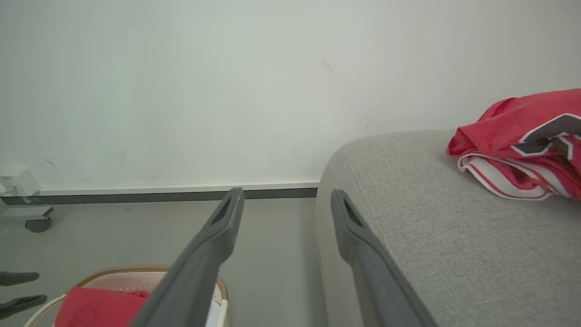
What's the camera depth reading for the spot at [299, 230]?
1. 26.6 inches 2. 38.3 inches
1.
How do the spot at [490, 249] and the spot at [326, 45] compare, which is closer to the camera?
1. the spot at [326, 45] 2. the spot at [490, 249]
2.
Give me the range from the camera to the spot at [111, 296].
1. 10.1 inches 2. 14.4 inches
2.
